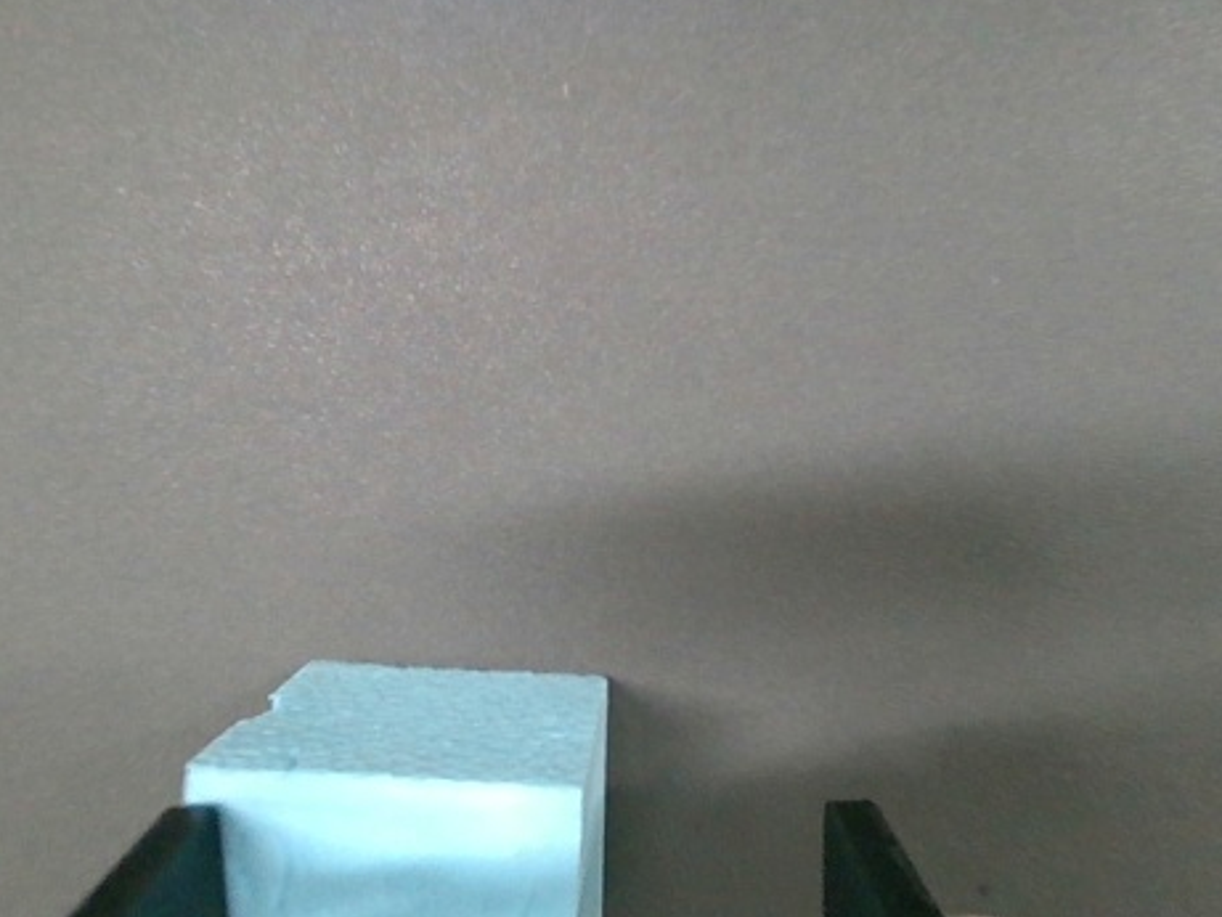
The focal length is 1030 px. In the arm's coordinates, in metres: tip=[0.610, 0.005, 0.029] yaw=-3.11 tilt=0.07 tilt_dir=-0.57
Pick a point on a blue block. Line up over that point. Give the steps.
Blue block: pixel (414, 883)
Where the gripper would land: (529, 871)
Error right in the picture ≈ -0.014 m
Error up in the picture ≈ 0.007 m
Picture right, in the arm's axes = (cos(yaw), sin(yaw)) = (cos(-3.11), sin(-3.11)) = (-1.000, -0.032)
Picture up, in the arm's axes = (-sin(yaw), cos(yaw)) = (0.032, -1.000)
Move = error right × picture right + error up × picture up = -0.014 × (-1.000, -0.032) + 0.007 × (0.032, -1.000) = (0.014, -0.007) m
Target = tip + move = (0.610, 0.005) + (0.014, -0.007) = (0.624, -0.002) m
Length of the move = √(0.014² + (-0.007)²) = 0.016 m
Lined up before moving (within 0.02 m)? 0.016 < 0.02, so yes
